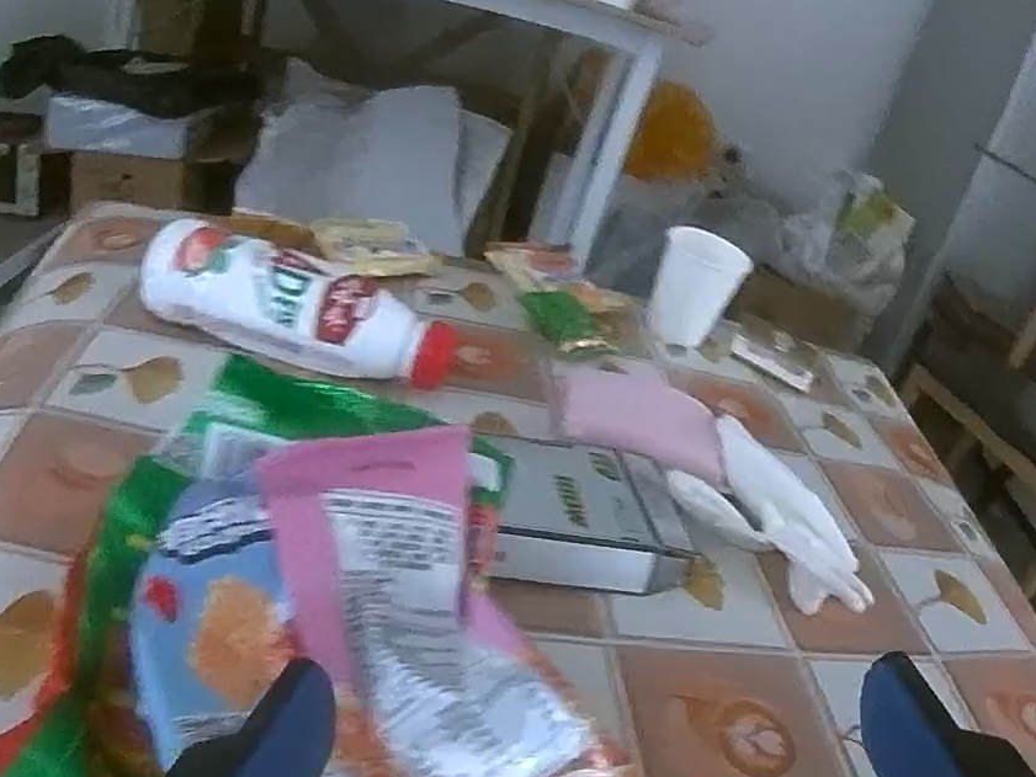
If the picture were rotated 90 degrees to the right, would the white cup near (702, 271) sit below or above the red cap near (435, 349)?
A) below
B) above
A
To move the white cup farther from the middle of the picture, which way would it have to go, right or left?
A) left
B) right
B
